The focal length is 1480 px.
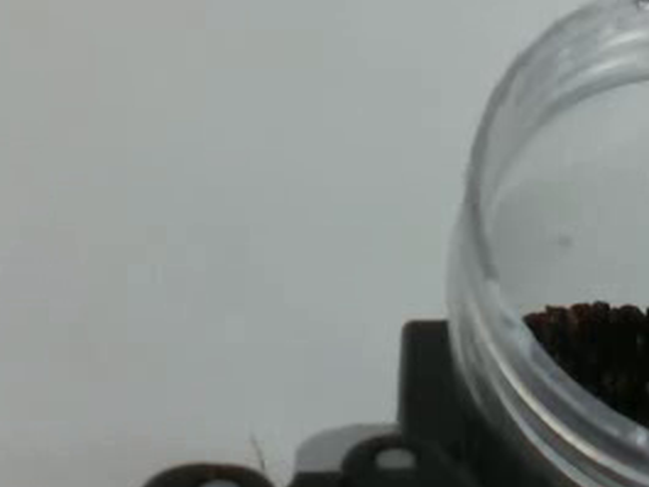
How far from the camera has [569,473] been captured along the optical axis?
15.7 cm

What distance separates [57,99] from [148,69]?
0.088 ft

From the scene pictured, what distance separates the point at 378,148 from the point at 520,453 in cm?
26.0

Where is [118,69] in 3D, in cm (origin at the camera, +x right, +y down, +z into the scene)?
(-5.9, -5.0, 43.4)

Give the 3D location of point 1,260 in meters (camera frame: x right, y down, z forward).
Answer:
(-0.084, 0.004, 0.399)

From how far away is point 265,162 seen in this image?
0.414m

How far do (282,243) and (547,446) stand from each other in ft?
0.803

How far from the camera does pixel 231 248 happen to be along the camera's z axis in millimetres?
399

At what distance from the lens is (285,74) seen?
431 mm

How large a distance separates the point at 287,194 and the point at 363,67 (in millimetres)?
50

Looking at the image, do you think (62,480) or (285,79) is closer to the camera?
(62,480)

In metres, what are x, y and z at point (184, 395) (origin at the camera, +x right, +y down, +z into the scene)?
(-0.035, 0.038, 0.375)

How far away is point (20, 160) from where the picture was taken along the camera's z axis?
0.417 meters

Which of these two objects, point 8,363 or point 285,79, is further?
point 285,79

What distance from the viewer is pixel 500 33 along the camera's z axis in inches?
17.23

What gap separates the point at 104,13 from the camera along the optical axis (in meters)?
0.445

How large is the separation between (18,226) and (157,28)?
77mm

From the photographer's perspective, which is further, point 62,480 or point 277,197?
point 277,197

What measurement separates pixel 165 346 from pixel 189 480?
24.1 cm

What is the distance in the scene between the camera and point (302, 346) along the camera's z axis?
382mm

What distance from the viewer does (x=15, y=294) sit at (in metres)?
0.393
